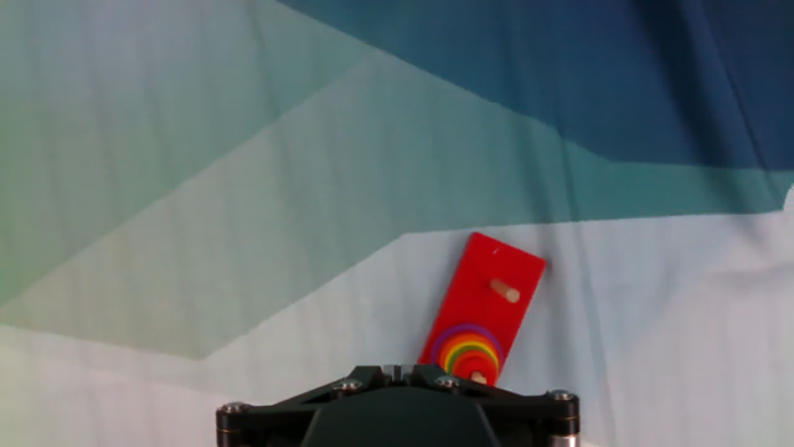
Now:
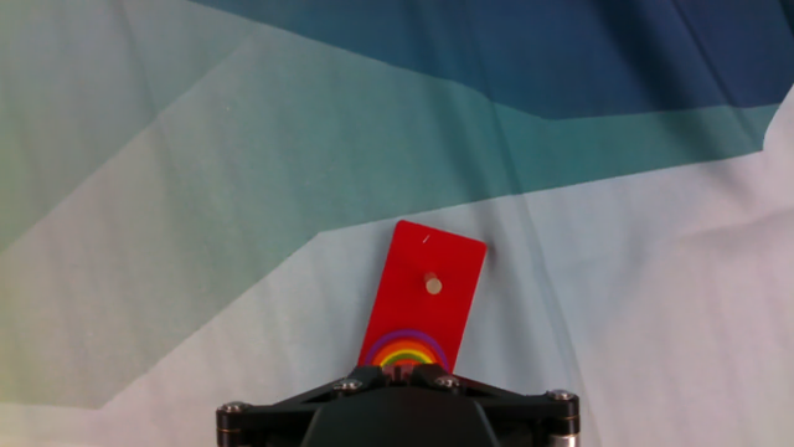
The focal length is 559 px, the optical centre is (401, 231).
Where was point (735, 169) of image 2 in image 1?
[758, 223]
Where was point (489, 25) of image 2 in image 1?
[570, 74]
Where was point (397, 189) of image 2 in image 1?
[474, 205]
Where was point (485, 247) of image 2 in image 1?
[544, 263]
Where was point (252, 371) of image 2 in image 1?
[334, 344]
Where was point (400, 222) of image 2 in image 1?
[474, 234]
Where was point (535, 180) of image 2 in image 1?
[591, 212]
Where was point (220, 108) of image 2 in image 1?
[333, 118]
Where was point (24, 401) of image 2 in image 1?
[136, 348]
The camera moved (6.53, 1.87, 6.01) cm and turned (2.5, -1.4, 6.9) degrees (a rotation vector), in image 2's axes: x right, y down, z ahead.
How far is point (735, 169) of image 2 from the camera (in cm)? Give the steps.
Match in image 1: (758, 223)
Lens distortion: small
With the camera's turn undone = (758, 223) rotated by (-2.5, 1.4, -6.9) degrees = (775, 203)
Parallax in x = 775 - 735 = 40 px
Pixels from centre = 775 - 401 = 374 px
Depth = (focal length * move right - pixels from centre * move ahead) / parallax = (559 * 6.53 - 374 * 6.01) / 40 = (3650.27 - 2247.74) / 40 = 1402.53 / 40 = 35.1 cm
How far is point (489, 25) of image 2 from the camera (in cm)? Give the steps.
Match in image 1: (570, 74)
Lens distortion: small
With the camera's turn undone = (570, 74) rotated by (-2.5, 1.4, -6.9) degrees = (564, 79)
Parallax in x = 564 - 489 = 75 px
Pixels from centre = 564 - 401 = 163 px
Depth = (focal length * move right - pixels from centre * move ahead) / parallax = (559 * 6.53 - 163 * 6.01) / 75 = (3650.27 - 979.63) / 75 = 2670.64 / 75 = 35.6 cm
